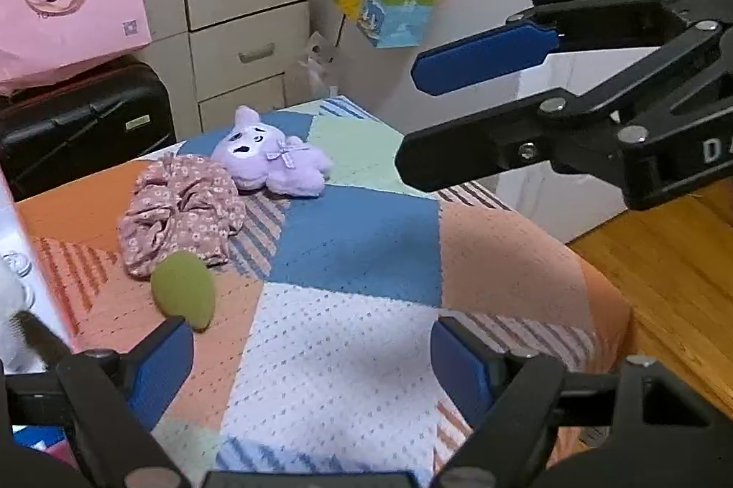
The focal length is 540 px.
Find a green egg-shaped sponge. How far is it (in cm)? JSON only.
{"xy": [182, 290], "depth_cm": 33.6}
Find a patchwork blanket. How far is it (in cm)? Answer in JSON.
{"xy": [344, 362], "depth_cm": 32.6}
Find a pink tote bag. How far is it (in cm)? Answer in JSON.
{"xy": [53, 3], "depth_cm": 83.1}
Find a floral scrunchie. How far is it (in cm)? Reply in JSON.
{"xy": [179, 218], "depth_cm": 38.5}
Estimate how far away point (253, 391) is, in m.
0.31
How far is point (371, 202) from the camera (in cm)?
45.0
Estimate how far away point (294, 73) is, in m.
1.35
